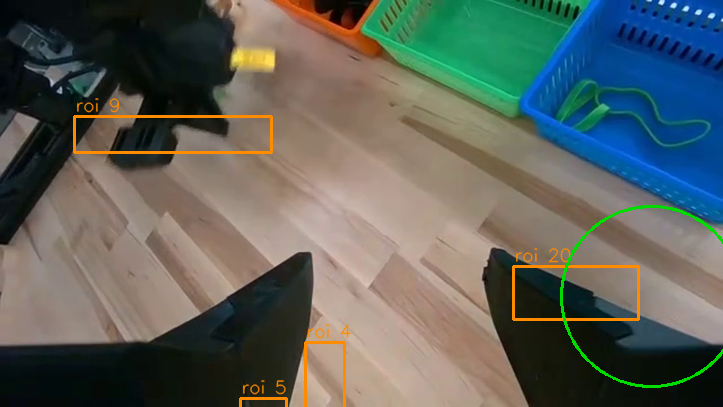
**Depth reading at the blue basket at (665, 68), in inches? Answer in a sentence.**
The range from the camera to the blue basket at (665, 68) is 10.2 inches.

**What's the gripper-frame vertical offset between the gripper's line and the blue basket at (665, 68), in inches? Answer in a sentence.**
According to the wrist camera, the blue basket at (665, 68) sits relative to the claw's center line at 2.2 inches up.

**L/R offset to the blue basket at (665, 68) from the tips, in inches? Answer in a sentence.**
The left/right displacement of the blue basket at (665, 68) relative to the tool tip is 7.9 inches to the right.

